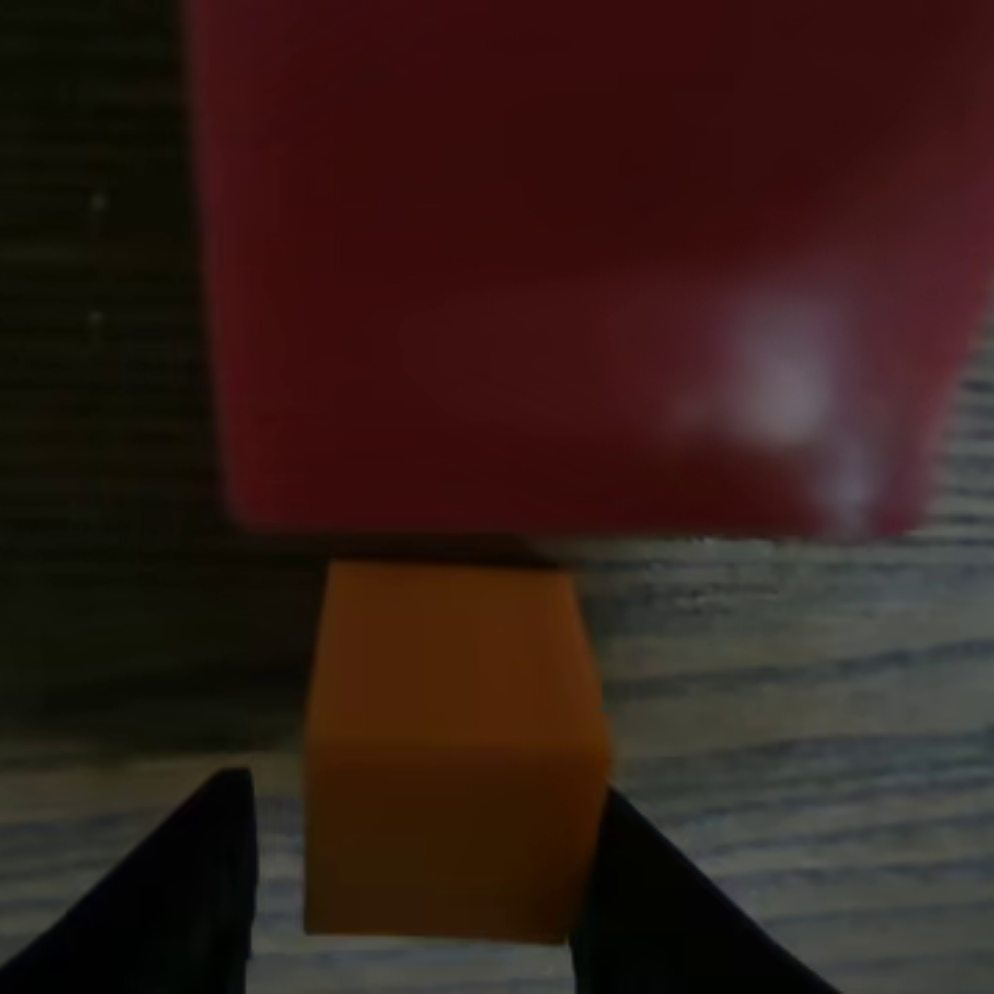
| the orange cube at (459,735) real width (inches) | 1.0 |
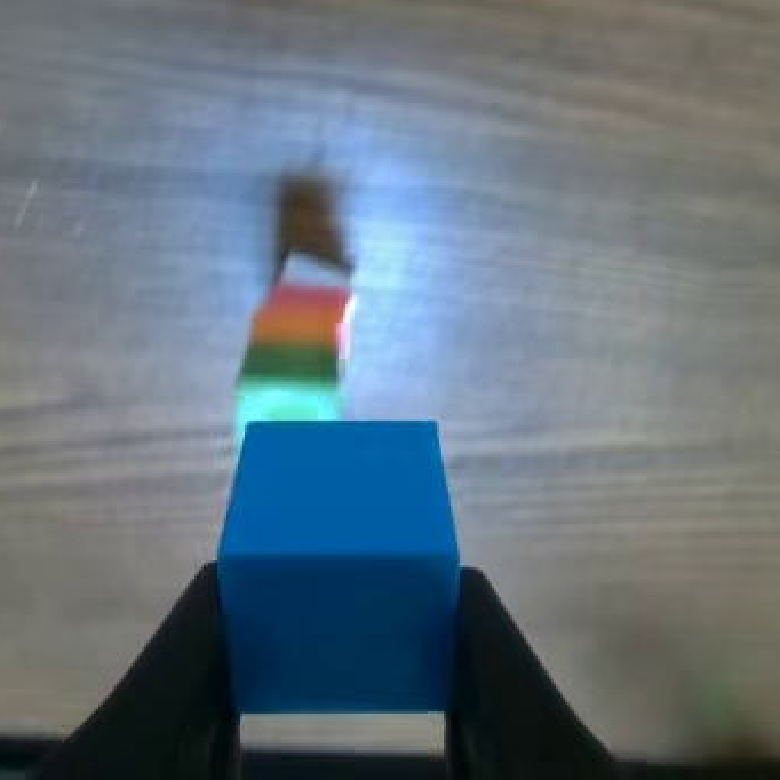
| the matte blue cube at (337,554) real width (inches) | 1.0 |
